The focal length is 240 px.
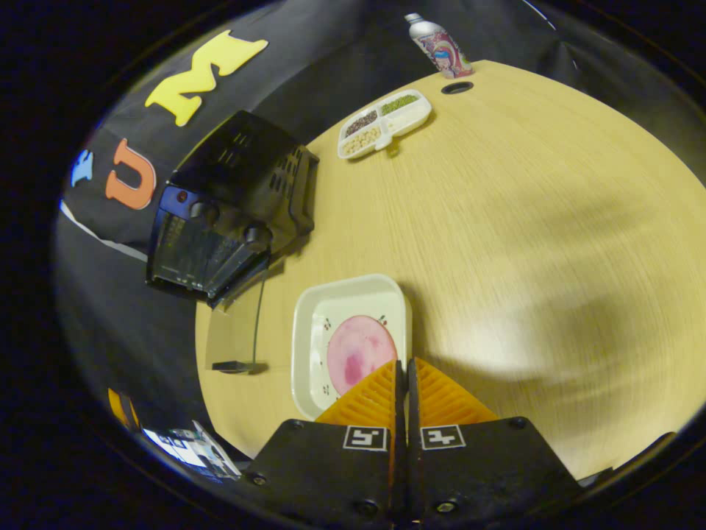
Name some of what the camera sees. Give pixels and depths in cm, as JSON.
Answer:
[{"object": "white plate", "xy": [312, 324], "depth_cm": 23.2}, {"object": "white divided tray", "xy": [386, 121], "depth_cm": 28.1}]

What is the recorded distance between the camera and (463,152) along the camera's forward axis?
0.638 ft

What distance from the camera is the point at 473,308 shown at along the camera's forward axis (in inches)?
5.72

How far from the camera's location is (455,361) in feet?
0.460

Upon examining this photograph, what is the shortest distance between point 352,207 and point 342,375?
20.5 cm

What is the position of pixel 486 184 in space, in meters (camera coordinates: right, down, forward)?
(0.111, -0.081, 0.168)

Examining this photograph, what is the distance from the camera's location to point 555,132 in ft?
0.418

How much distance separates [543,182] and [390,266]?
160 mm

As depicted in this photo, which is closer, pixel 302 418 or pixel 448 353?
pixel 448 353

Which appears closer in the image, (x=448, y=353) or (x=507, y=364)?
(x=507, y=364)

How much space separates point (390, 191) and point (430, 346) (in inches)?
7.12

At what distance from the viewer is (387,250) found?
216mm

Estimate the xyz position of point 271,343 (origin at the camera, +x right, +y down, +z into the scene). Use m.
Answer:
(-0.120, 0.121, 0.301)

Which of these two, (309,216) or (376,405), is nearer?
(376,405)

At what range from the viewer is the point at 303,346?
0.222 meters

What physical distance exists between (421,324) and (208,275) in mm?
422

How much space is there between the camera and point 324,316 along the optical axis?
0.743 feet

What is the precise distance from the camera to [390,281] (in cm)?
16.4
